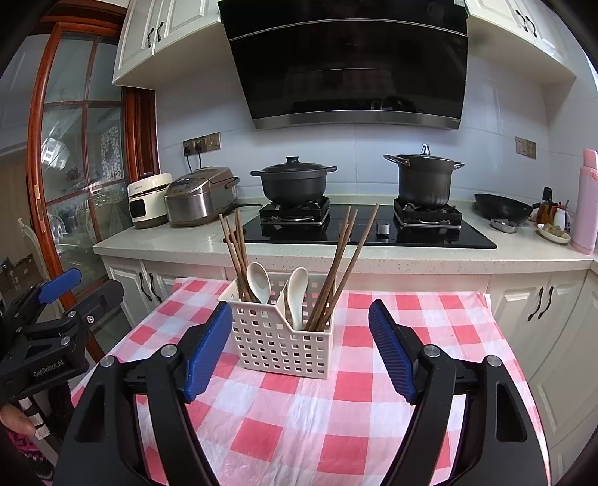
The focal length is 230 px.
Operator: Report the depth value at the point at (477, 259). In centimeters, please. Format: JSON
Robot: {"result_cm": 42.8}
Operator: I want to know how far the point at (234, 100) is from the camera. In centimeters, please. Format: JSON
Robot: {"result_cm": 96.5}
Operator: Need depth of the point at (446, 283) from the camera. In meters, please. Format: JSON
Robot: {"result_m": 0.479}
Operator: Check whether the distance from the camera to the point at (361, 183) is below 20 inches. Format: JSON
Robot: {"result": false}
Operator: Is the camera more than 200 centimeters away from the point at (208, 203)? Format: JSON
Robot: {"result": false}
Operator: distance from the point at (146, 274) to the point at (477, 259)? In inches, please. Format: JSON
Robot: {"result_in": 41.3}
